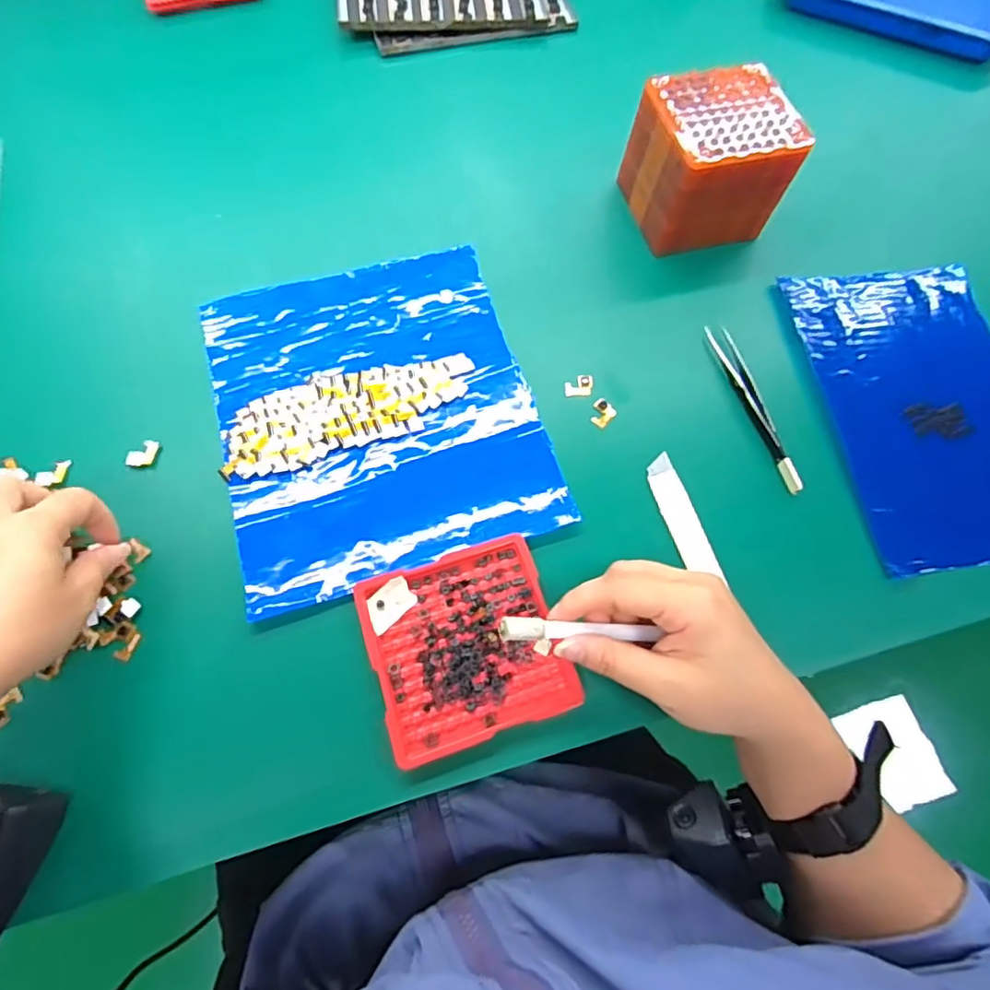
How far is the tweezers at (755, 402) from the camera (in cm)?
39.3
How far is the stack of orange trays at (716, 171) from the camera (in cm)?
43.4
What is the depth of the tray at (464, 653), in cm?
32.8
